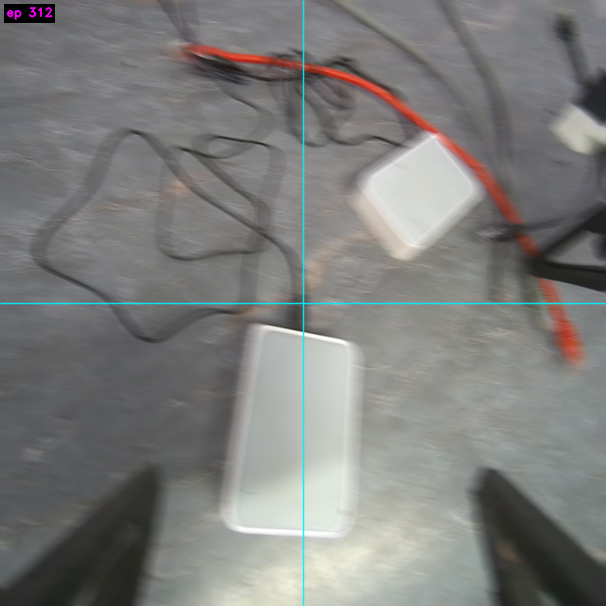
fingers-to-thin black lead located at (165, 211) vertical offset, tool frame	up by 1.3 inches
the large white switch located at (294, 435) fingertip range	4.2 inches
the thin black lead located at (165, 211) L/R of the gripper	left
